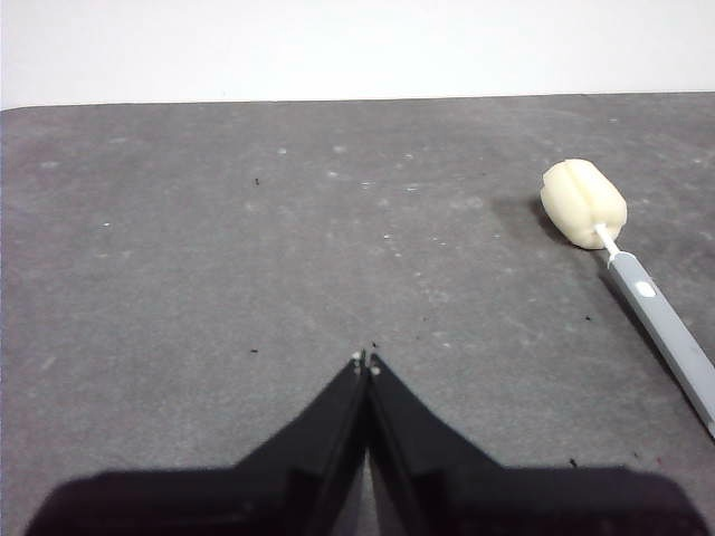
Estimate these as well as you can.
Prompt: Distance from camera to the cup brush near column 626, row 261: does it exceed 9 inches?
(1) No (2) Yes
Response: 2

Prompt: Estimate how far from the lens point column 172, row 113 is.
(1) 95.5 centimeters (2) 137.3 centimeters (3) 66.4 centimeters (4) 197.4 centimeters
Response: 3

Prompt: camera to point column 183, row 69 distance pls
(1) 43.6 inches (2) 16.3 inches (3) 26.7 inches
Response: 3

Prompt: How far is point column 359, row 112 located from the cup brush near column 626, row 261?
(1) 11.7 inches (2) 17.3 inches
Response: 2

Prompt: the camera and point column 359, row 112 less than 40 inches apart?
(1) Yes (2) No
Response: 1

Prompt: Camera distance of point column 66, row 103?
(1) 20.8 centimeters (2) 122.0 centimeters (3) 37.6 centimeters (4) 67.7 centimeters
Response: 4

